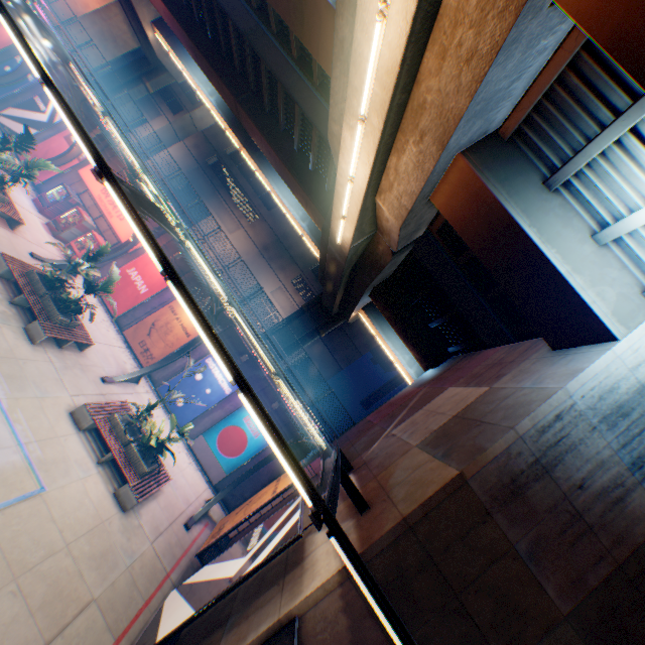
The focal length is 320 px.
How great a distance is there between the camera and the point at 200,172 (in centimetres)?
4434

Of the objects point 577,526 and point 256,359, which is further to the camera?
point 256,359

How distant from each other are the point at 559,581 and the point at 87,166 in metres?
28.6

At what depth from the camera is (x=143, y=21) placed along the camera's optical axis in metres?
28.6

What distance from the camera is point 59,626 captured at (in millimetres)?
7090

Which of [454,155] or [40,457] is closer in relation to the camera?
[454,155]

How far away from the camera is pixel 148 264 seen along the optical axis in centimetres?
1962

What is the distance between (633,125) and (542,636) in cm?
1007

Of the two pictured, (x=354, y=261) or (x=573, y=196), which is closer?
(x=573, y=196)

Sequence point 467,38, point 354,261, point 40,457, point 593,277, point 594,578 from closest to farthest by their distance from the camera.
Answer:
1. point 467,38
2. point 594,578
3. point 593,277
4. point 40,457
5. point 354,261

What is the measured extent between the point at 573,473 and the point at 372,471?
512cm

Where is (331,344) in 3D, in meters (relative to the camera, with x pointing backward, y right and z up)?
(-40.03, 1.06, -2.69)

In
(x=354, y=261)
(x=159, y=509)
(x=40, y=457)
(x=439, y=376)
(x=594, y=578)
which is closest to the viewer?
(x=594, y=578)

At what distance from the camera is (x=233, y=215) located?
43.0m

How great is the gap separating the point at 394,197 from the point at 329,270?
1006 cm

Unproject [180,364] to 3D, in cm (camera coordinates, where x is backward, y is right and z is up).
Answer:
(-1867, -820, -242)

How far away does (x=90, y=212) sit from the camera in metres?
20.2

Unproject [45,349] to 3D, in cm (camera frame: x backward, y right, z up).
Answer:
(-1220, -1047, -101)

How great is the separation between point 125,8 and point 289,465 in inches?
1628

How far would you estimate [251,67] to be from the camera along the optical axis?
65.5ft

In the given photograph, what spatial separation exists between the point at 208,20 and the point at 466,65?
935 inches

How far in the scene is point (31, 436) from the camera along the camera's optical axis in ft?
30.7

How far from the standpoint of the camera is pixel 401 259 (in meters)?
16.8
